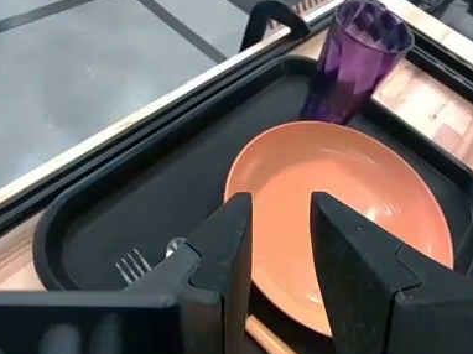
- Considering only the vertical axis of the image, is the plate at [365, 180] down or up from the cup?
- Down.
- Is the cup narrow enough to fit between fingers with a 11 centimetres opening? True or false?
- True.
